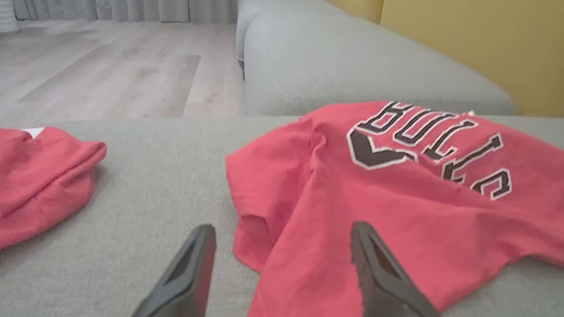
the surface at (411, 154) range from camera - 11.8 in
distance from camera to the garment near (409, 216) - 9.9 in
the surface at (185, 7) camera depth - 142.7 in
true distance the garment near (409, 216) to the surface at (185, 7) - 151.5 in
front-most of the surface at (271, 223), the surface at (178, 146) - the surface at (271, 223)
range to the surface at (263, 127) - 17.4 in
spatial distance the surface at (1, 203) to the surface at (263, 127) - 11.0 in
